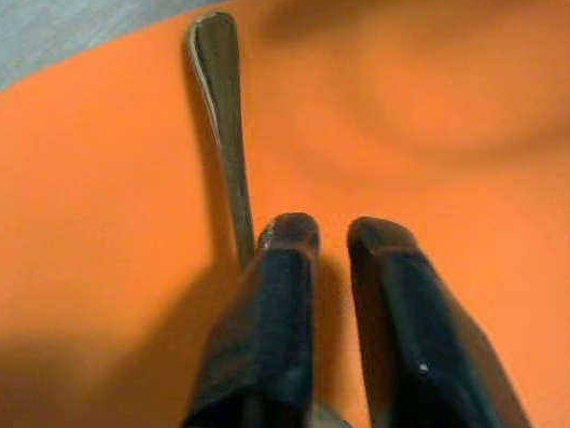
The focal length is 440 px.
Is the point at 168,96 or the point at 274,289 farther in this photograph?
the point at 168,96

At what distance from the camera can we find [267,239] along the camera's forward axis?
0.09 metres

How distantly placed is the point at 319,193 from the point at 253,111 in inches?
1.62

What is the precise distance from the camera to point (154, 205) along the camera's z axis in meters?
0.14

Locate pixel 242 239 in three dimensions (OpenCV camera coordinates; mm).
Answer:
(-12, 7, 123)

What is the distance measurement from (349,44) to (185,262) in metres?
0.09

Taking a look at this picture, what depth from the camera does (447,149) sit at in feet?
0.41

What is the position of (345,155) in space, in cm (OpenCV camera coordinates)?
(1.8, -1.8, 13.3)

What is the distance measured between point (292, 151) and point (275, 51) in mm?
42

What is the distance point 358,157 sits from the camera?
13.2cm

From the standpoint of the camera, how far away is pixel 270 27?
15.4 cm

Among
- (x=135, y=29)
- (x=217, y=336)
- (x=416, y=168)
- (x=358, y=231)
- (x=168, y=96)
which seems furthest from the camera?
(x=135, y=29)

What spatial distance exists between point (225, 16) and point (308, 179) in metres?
0.08

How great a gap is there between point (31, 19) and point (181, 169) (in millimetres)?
146

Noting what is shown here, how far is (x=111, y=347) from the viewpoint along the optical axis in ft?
0.40

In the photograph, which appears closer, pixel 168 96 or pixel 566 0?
pixel 566 0

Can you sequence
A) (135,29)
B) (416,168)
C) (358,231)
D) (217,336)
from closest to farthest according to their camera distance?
(217,336) → (358,231) → (416,168) → (135,29)

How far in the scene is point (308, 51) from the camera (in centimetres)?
15.0

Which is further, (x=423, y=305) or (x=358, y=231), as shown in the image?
(x=358, y=231)

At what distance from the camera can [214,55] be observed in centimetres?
15.8

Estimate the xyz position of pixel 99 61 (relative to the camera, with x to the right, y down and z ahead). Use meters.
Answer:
(-0.072, -0.059, 0.166)

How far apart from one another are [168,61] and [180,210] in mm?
62

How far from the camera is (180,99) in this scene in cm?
15.5
